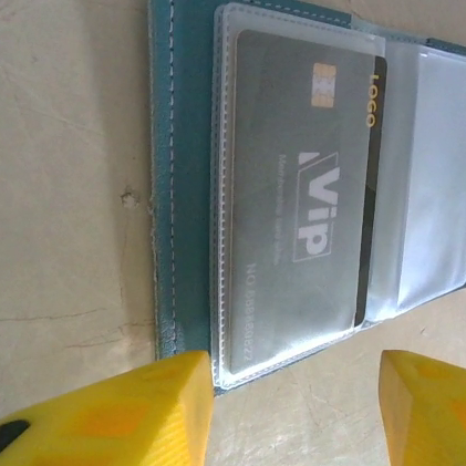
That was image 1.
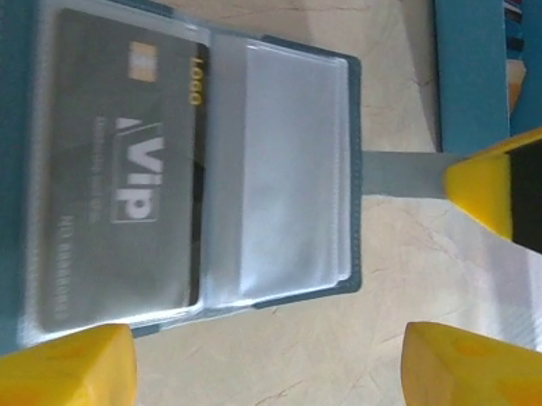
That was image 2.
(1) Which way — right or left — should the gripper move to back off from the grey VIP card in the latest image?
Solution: Right
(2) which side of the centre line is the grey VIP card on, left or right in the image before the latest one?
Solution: Right
